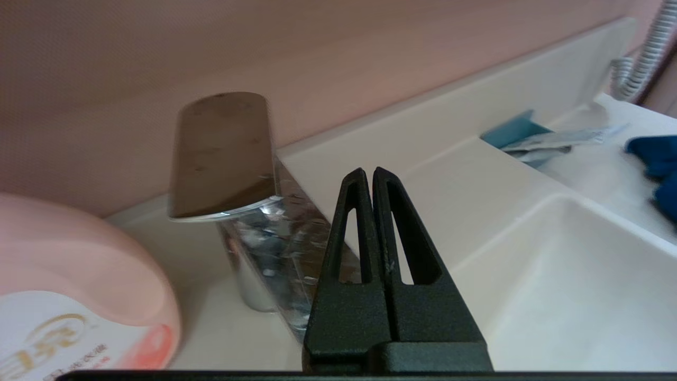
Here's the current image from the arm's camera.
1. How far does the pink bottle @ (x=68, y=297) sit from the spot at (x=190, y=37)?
Approximately 6.0in.
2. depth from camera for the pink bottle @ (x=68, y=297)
Approximately 6.5in.
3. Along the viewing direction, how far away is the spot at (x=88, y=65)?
Approximately 6.9in.
